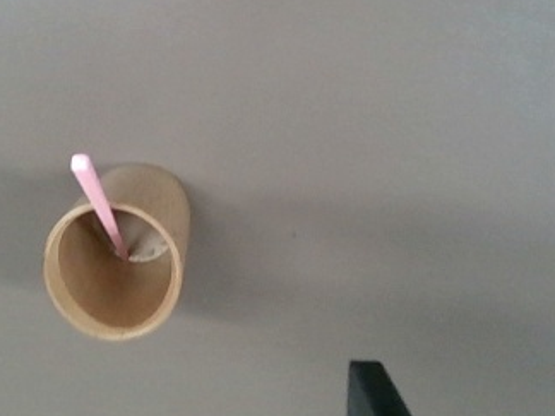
In the wrist-mounted camera's picture, how far above or below the tool's aim does the short thin pale pink chopstick at (83,166) appear?
Up 3.0cm
Is the tan cup at (117,298) at a distance of less than 15cm from the tips of the gripper fingers? (yes/no)
No
if the hand moves 6cm straight ahead, does it still fall short of the short thin pale pink chopstick at (83,166)
(yes/no)
Yes
Sideways adjustment for the short thin pale pink chopstick at (83,166)?
Left 4.1cm
